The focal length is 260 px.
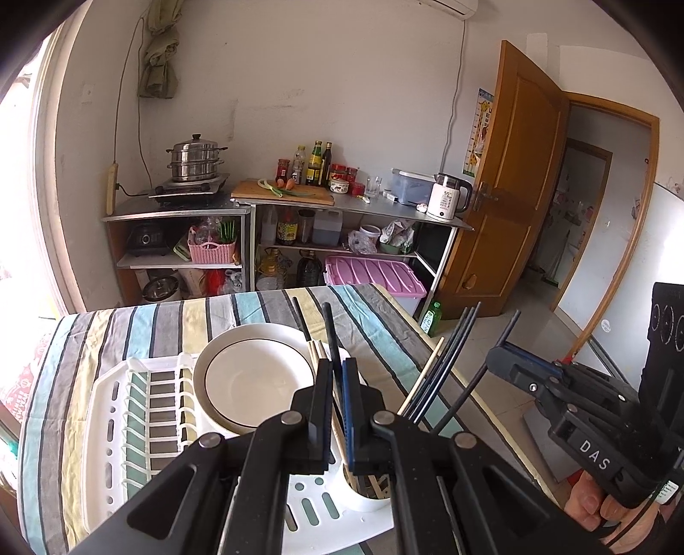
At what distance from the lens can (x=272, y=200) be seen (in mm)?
989

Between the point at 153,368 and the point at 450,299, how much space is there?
1.708 m

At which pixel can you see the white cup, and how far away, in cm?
(367, 499), 17.4 cm

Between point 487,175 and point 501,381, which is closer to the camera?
point 487,175

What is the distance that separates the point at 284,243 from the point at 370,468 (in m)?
1.451

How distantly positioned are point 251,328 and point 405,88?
63.40 inches

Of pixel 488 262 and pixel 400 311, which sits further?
pixel 488 262

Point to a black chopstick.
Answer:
(329,329)

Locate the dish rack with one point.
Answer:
(107, 405)

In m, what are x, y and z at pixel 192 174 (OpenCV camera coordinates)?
(-0.657, -0.556, 0.951)

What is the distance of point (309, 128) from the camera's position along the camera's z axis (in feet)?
4.001

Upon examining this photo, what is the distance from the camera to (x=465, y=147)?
56.10 inches

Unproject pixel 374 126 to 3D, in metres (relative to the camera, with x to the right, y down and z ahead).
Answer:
(0.206, -0.994, 1.271)

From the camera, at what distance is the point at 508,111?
945mm

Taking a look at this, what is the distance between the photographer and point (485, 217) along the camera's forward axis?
132.9 centimetres

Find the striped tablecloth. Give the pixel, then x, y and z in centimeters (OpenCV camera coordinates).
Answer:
(128, 324), at (-37.5, 4.6, 35.6)

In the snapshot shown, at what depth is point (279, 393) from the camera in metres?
0.282

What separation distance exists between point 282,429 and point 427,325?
1582 millimetres

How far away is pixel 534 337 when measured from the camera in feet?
5.948

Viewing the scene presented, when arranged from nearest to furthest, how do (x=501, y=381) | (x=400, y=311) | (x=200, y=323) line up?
(x=200, y=323) < (x=400, y=311) < (x=501, y=381)

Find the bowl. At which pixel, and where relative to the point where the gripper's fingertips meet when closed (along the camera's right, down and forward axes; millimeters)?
(256, 375), offset (-96, 56, 157)

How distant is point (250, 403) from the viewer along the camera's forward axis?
25.7 centimetres
